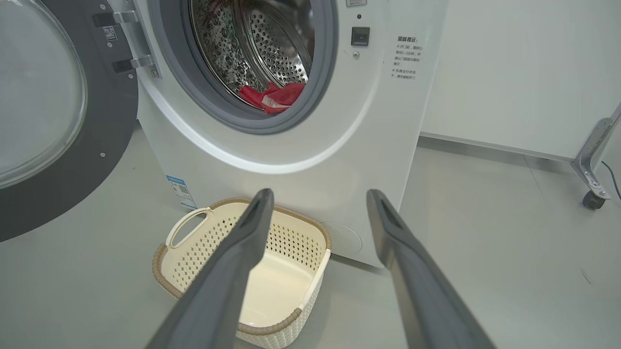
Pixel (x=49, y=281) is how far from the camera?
20.1 in.
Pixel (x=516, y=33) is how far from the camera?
25.0 in.
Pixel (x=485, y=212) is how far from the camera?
26.3 in.
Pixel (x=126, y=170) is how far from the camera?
34.2 in.
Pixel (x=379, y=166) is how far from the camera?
14.2 in.
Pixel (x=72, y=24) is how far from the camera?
12.4 in.
